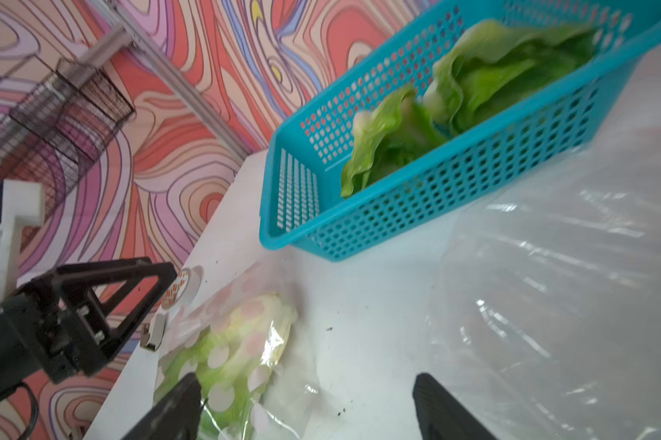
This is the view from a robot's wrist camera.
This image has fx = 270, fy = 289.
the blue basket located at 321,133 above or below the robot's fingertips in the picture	Above
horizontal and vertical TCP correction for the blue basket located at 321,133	Right: 0.020 metres, then up: 0.032 metres
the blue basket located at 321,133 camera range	0.451 metres
